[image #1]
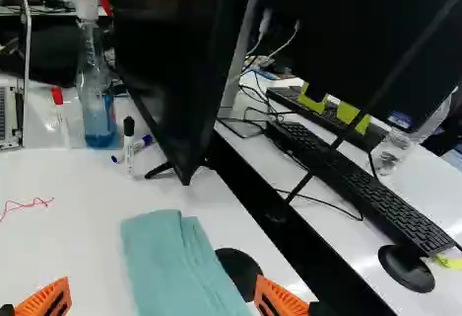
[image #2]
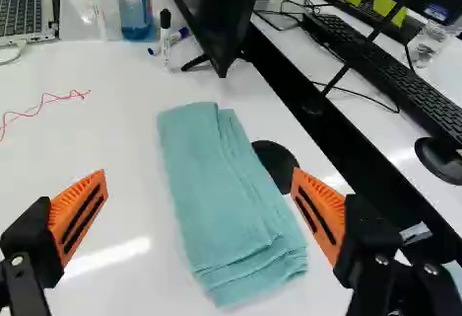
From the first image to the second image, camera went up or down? down
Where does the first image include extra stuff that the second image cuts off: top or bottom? top
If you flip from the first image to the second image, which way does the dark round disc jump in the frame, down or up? up
